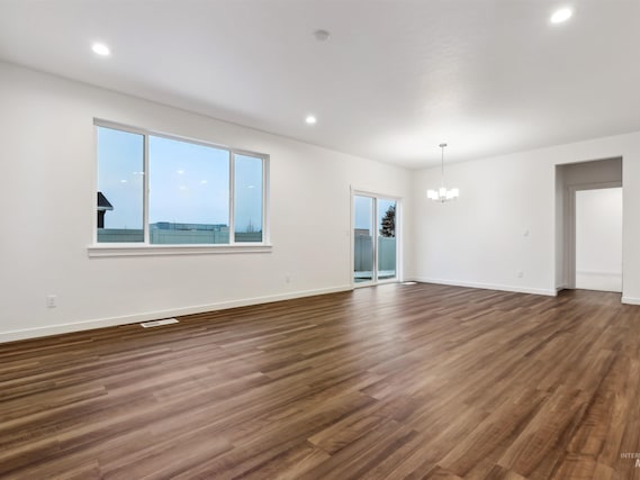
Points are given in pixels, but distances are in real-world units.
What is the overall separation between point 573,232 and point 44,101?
30.3ft

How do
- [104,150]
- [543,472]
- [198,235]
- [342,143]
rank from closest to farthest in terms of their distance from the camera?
[543,472] → [104,150] → [198,235] → [342,143]

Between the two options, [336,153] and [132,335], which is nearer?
[132,335]

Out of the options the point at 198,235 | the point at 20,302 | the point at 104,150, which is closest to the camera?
the point at 20,302

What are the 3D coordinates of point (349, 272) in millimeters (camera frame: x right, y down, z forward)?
(601, 672, 6862)

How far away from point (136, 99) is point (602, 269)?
11.6m

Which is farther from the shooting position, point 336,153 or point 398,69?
point 336,153

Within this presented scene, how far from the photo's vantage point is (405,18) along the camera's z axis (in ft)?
8.78

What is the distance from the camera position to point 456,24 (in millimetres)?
2748

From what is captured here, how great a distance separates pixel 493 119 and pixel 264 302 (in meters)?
4.47

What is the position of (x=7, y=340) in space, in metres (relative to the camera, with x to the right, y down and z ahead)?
(-3.14, 1.00, 3.28)

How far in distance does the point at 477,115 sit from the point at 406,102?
1180mm

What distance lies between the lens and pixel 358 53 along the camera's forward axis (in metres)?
3.18

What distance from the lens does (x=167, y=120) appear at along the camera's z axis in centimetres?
443

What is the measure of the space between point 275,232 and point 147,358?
3.05 m

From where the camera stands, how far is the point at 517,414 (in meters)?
2.02

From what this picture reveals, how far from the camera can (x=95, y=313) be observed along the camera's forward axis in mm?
3819

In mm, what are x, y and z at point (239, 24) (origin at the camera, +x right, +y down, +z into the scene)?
(-676, -1800, 2753)

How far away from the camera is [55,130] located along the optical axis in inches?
142

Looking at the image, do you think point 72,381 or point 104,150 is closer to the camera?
point 72,381

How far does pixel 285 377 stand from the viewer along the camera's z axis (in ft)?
8.31

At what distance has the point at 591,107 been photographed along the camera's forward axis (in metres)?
4.47

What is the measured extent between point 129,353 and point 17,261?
163 centimetres
